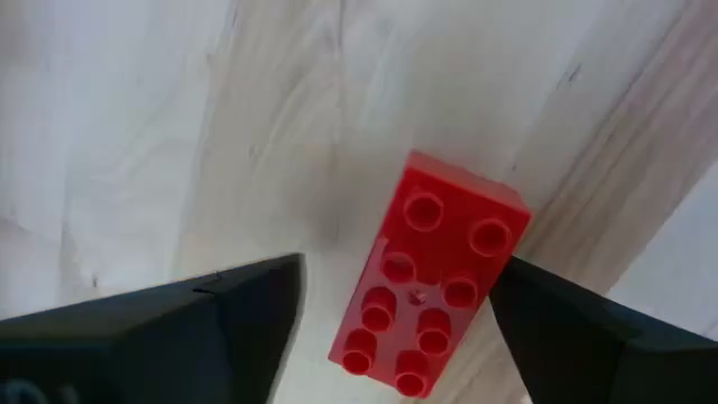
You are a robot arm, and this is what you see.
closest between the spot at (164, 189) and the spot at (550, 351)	spot at (550, 351)
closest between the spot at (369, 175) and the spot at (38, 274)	spot at (369, 175)
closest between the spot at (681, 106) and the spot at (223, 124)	spot at (681, 106)
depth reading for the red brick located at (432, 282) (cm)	9
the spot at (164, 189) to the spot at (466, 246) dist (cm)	9
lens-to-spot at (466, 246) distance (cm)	9
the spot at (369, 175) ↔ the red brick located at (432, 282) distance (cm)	3
